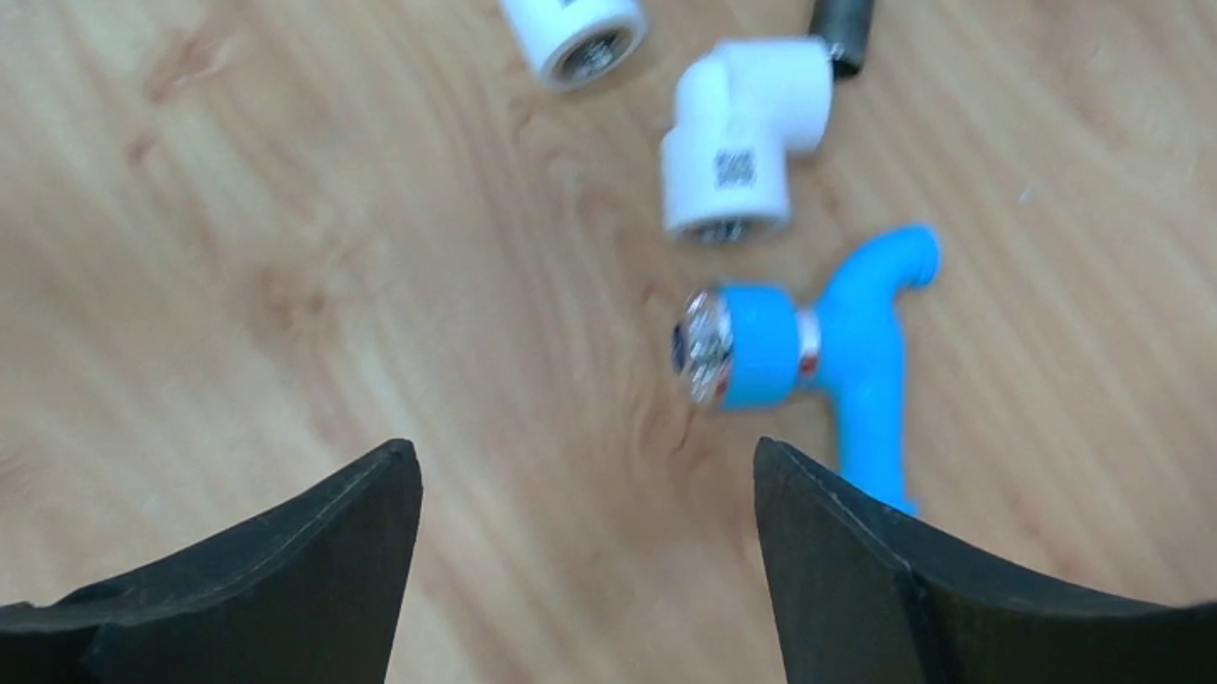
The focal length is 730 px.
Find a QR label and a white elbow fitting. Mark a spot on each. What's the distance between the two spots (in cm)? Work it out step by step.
QR label: pixel (735, 175), depth ≈ 20.5 cm
White elbow fitting: pixel (755, 90), depth ≈ 20.9 cm
Difference in the image plane ≈ 2.7 cm
Depth difference = 20.9 - 20.5 = 0.4 cm
Total distance = √(difference in the image plane² + depth difference²) = √(2.7² + 0.4²) = 2.7 cm
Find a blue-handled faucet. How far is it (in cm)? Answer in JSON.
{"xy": [765, 346], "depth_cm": 20.4}
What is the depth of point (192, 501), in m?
0.234
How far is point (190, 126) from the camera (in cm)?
23.9
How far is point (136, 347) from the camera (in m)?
0.236
